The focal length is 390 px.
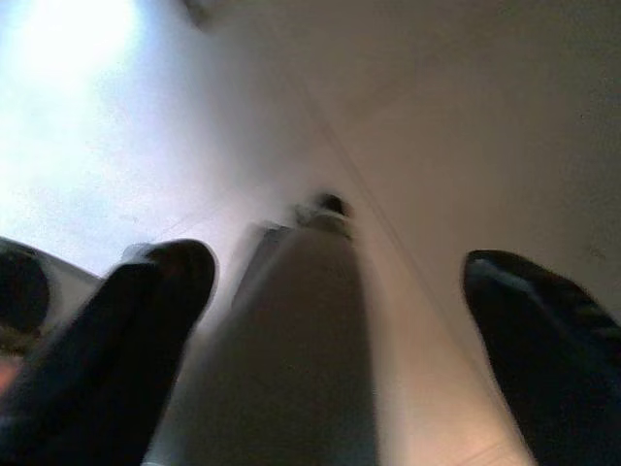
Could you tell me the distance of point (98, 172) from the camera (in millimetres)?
606

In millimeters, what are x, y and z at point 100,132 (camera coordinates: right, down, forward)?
(-322, -147, 600)

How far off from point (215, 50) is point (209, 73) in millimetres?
33

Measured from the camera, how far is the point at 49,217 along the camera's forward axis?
0.62 metres

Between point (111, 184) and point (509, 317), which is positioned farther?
point (111, 184)

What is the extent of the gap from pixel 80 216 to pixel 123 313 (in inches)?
25.35

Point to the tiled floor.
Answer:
[466, 145]

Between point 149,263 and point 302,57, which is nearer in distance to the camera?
point 149,263

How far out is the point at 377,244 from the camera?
58.0cm

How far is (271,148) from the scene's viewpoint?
57.6 cm

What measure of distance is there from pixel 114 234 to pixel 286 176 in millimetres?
287

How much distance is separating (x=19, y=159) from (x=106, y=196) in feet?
0.50

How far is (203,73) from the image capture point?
57.5cm

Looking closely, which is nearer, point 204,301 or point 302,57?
point 204,301

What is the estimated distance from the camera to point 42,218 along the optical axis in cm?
62.2

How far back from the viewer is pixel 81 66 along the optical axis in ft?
1.95

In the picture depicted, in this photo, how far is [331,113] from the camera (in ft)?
1.86

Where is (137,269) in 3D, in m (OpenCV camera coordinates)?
(-0.033, 0.008, 0.074)
